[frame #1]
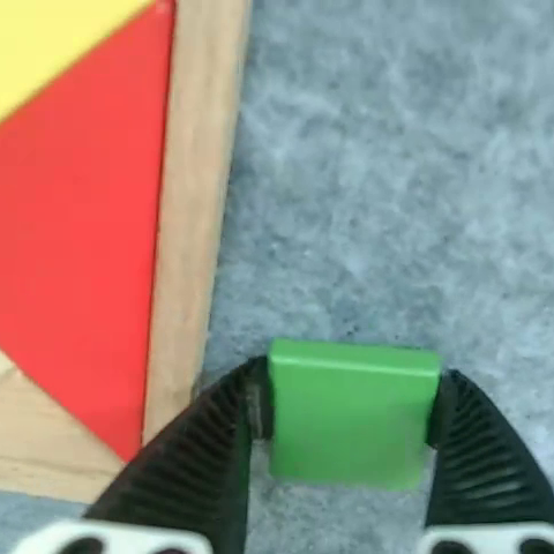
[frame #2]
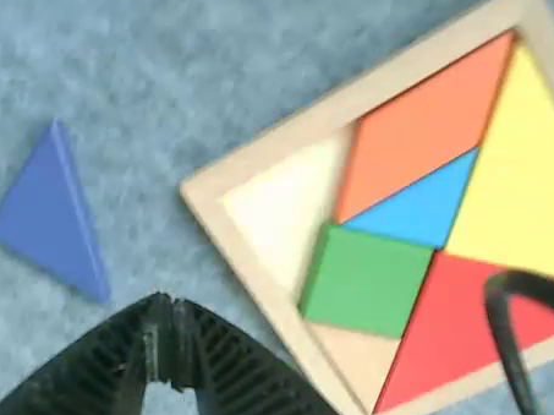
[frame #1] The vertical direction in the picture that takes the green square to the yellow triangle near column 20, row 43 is up.
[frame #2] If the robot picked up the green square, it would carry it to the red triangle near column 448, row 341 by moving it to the right in the frame.
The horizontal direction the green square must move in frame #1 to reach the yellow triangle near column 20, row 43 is left.
